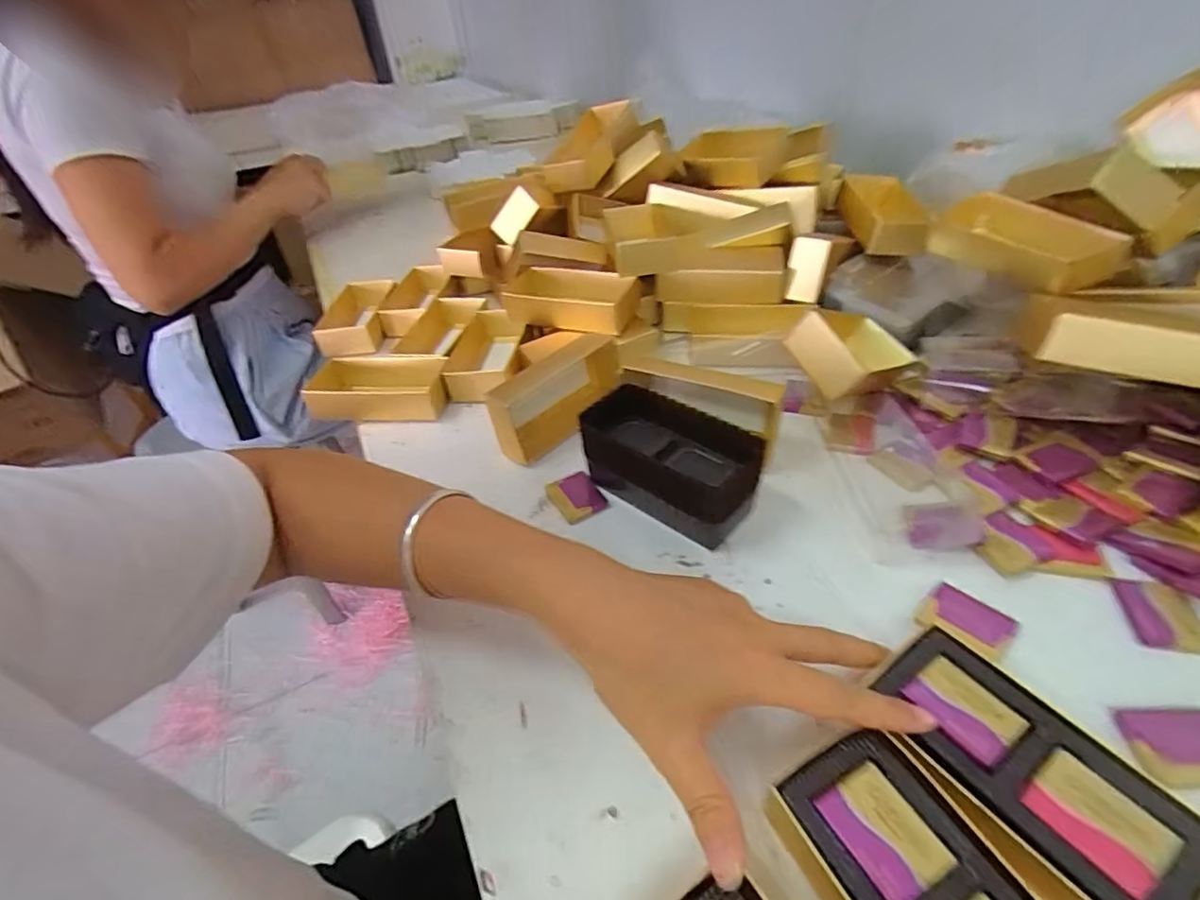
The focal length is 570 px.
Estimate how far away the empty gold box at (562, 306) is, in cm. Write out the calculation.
Edges: (501, 291), (639, 307)
Real size ≈ 12.7 cm
Size in the image = √((639 − 501)² + (307 − 291)²) = 139 px
Distance = focal length × real size ÷ size in the image = 570 × 12.7 ÷ 139 = 52.1 cm
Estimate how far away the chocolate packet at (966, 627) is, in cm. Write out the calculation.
Edges: (923, 599), (1011, 643)
Real size ≈ 5.2 cm
Size in the image = √((1011 − 923)² + (643 − 599)²) = 98 px
Distance = focal length × real size ÷ size in the image = 570 × 5.2 ÷ 98 = 30.2 cm
